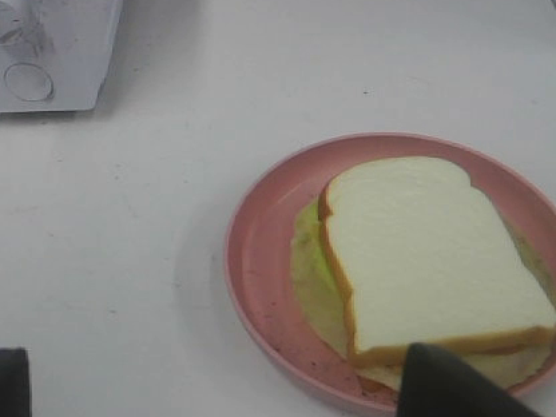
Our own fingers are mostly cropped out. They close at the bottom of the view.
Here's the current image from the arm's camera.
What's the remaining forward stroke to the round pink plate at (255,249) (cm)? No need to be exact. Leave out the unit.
31
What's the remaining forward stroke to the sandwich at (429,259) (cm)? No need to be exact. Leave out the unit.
24
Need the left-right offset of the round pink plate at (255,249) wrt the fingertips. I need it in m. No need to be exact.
right 0.03
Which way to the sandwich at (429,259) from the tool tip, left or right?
right
